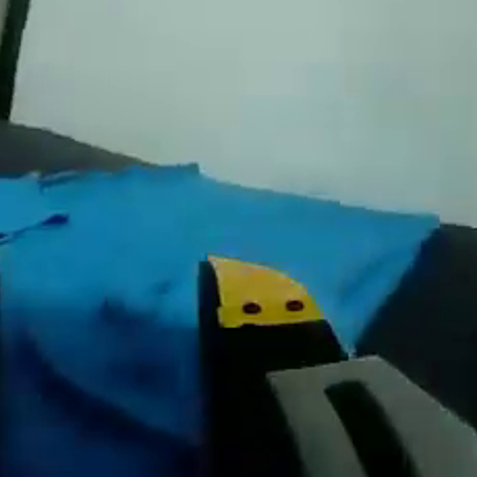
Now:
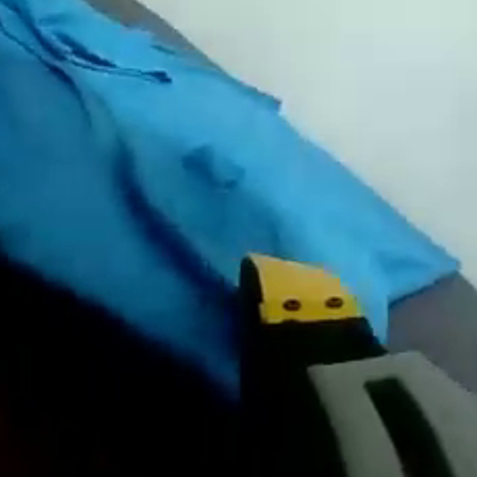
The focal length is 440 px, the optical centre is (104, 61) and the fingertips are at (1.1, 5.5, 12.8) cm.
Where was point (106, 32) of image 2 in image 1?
out of view
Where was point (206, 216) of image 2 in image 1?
[135, 366]
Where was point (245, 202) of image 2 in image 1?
[176, 323]
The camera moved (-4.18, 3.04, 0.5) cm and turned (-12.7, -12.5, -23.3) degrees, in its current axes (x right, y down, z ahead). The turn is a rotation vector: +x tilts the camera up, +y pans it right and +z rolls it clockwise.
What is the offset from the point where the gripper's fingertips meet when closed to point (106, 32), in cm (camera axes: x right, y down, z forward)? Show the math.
In image 1: out of view, so can't triangulate
Depth ≈ 37.8 cm
Right of the camera = (x − centre x) × depth / focal length = (106 − 104) × 37.8 / 440 = 0.2 cm
Down from the camera = (y − centre y) × depth / focal length = (32 − 61) × 37.8 / 440 = -2.5 cm
From the fingertips = (right, down, depth) − fingertips = (0.2, -2.5, 37.8) − (1.1, 5.5, 12.8) = (-0.9, -8.0, 25.0) cm
Would the fingertips close on that exact spot? no
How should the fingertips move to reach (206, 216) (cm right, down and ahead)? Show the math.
In image 1: (135, 366)
Lens distortion: too large to triangulate
Depth ≈ 17.0 cm
Right of the camera ≈ 4.2 cm
Down from the camera ≈ 6.4 cm
From the fingertips = (right, down, depth) − fingertips = (4.2, 6.4, 17.0) − (1.1, 5.5, 12.8) = (3.1, 0.9, 4.2) cm
Would the fingertips close on that exact spot? no
